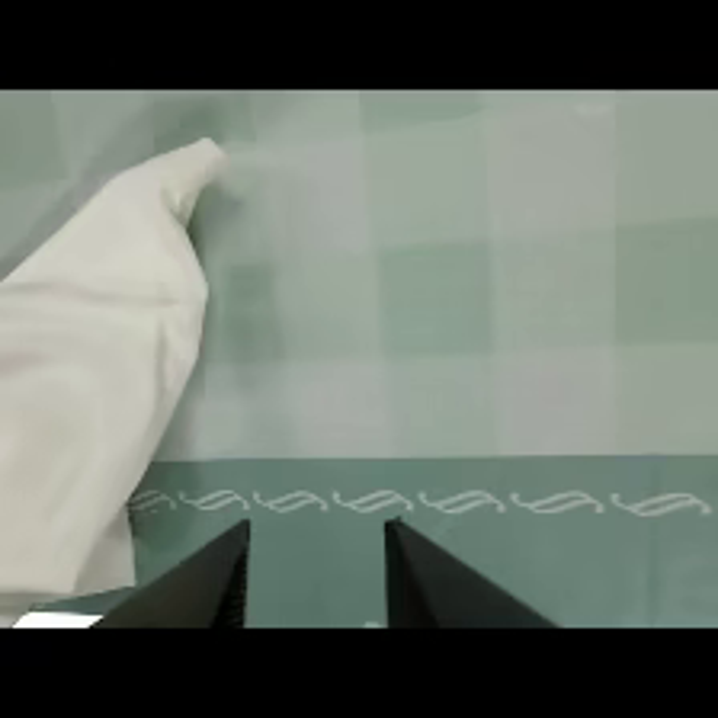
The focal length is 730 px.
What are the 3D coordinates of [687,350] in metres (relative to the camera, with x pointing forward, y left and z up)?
(0.253, -0.129, 0.016)

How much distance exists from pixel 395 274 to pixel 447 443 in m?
0.070

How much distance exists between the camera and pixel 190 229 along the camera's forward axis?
0.949 ft

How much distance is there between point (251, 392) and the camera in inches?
12.06

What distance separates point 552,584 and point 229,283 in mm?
177

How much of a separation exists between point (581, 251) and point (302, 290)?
0.102 m

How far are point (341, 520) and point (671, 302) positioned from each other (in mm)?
153

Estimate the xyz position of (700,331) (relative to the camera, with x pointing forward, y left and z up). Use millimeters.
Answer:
(250, -132, 23)

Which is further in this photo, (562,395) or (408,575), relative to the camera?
(562,395)

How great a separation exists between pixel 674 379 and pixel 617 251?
0.164 feet

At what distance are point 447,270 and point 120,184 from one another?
5.20 inches

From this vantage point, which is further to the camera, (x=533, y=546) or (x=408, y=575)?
(x=533, y=546)

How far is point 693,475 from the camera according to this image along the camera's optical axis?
0.267 meters

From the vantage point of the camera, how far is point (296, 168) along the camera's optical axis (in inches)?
10.61

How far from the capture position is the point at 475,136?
249 millimetres

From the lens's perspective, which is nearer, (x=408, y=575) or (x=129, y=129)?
(x=408, y=575)

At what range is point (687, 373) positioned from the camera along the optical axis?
0.839ft

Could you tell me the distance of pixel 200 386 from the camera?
1.025 ft

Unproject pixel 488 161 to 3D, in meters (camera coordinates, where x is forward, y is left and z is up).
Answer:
(0.251, -0.060, 0.081)

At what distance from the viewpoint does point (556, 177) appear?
0.247m

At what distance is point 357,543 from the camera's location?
315 millimetres
